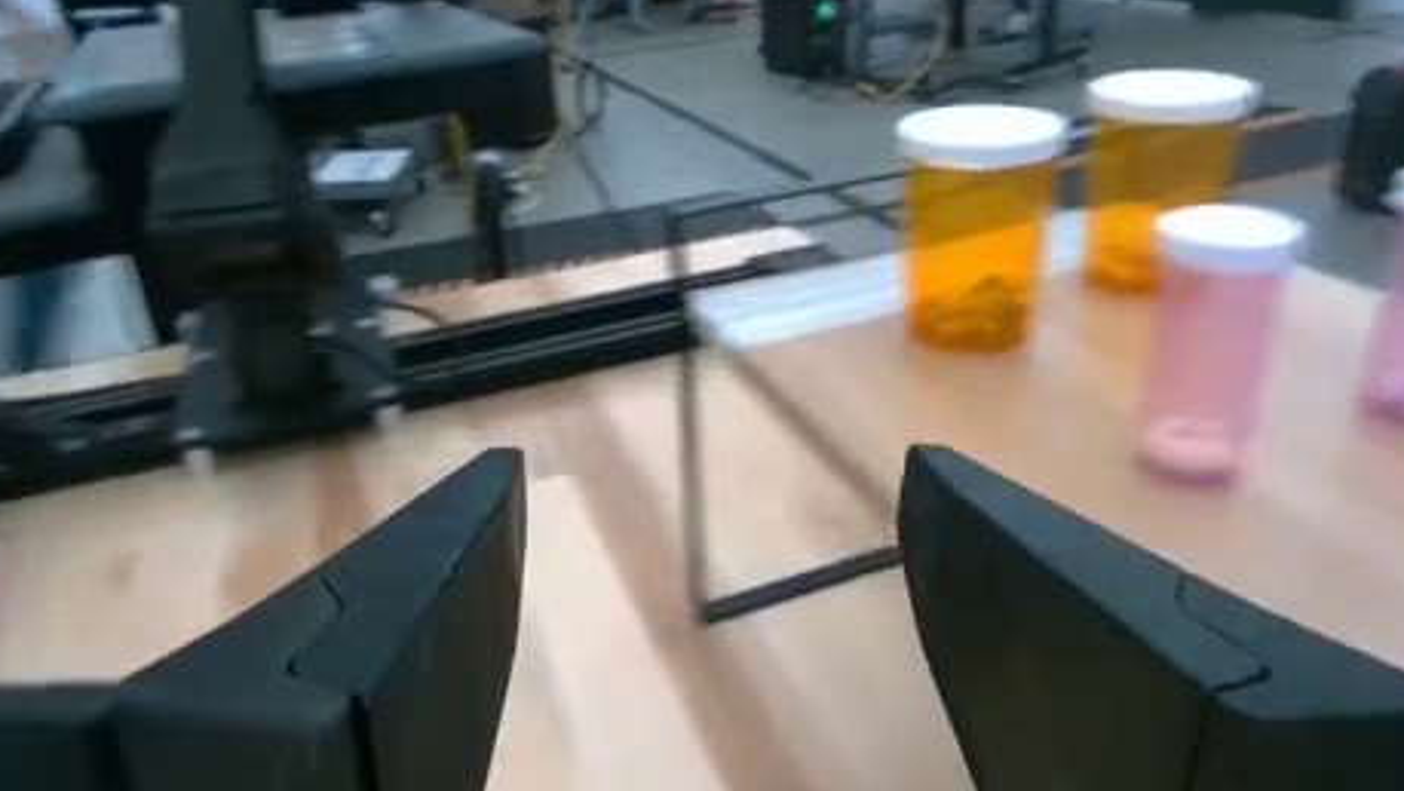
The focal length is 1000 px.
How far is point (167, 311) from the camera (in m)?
0.915
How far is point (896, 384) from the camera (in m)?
0.289
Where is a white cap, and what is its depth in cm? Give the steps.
Location: (961, 136)
Edges: (899, 137), (1065, 137)
Size in pixels = 1065 - 899 = 166 px
True size ≈ 4.5 cm
Distance = focal length × true size / size in pixels = 1000 × 4.5 / 166 = 27.1 cm
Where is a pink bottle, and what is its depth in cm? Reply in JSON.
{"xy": [1233, 243], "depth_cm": 20.9}
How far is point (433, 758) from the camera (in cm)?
7.3
